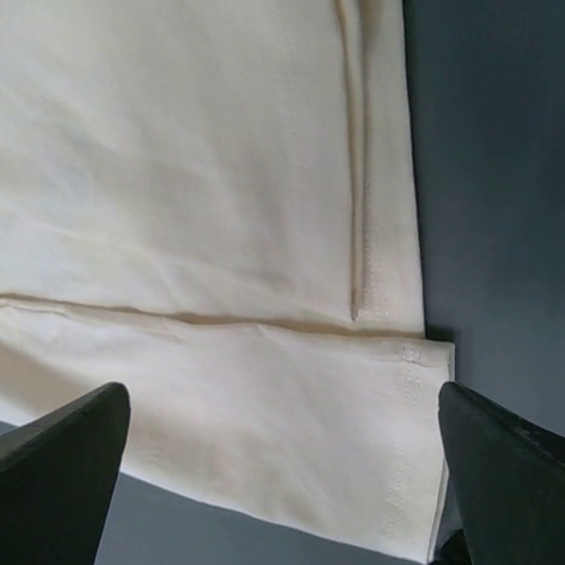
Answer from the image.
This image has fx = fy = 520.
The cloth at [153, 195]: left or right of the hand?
Left
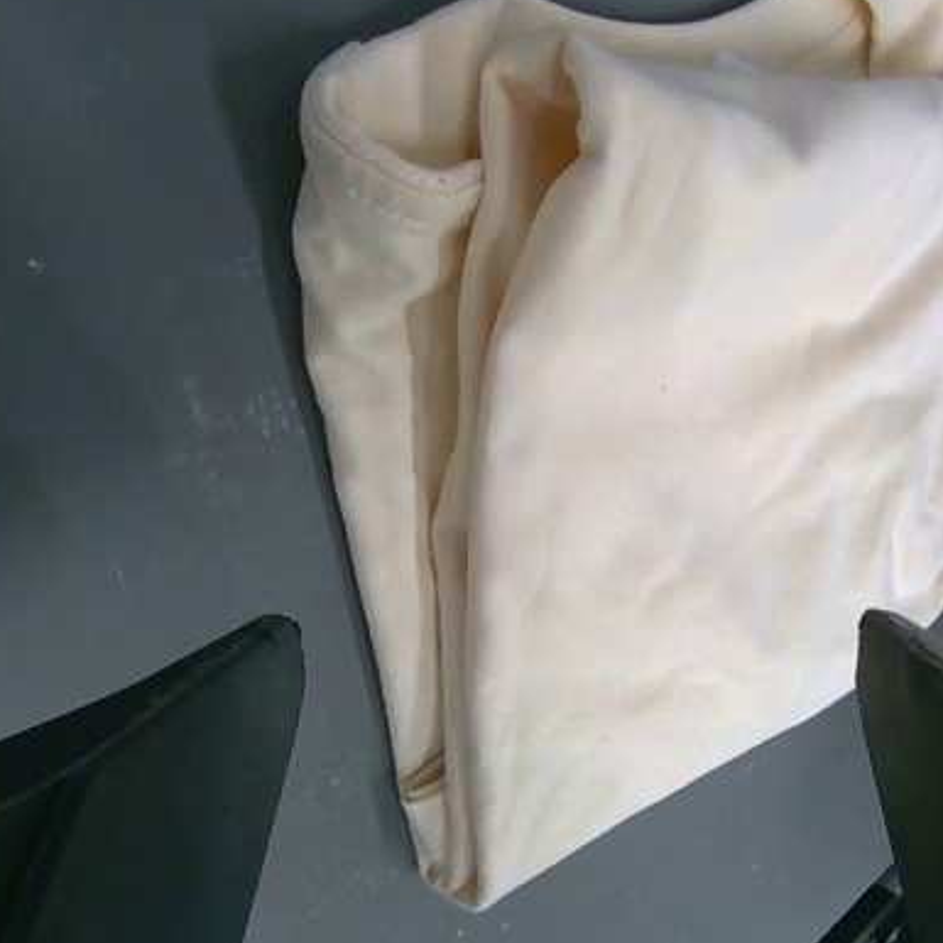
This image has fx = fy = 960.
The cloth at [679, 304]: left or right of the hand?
Right
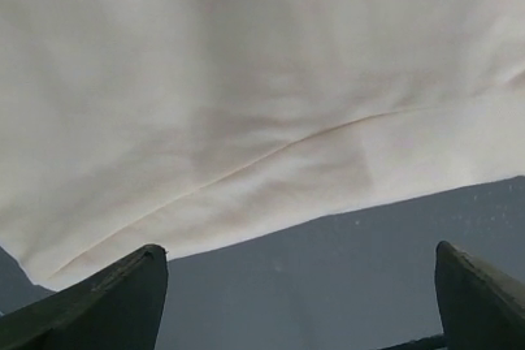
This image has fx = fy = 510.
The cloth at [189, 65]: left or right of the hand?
Left
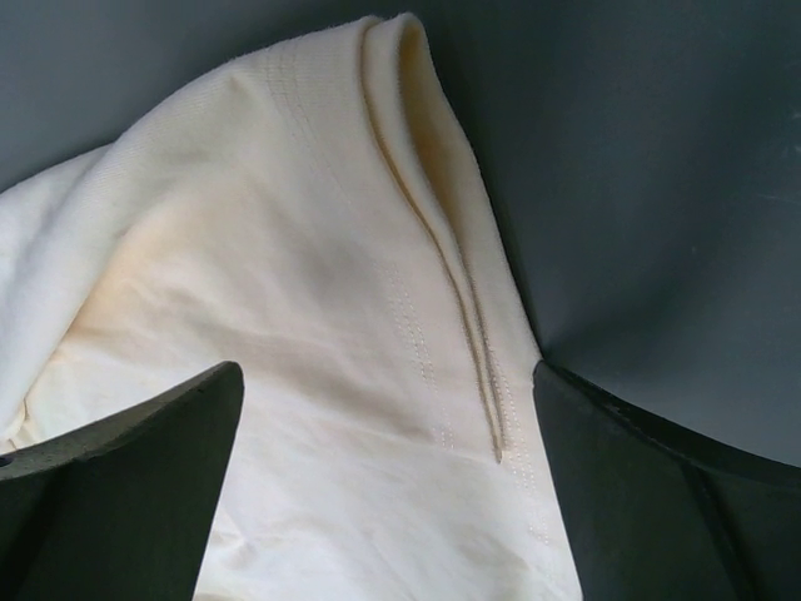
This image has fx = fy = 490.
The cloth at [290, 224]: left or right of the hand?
Left
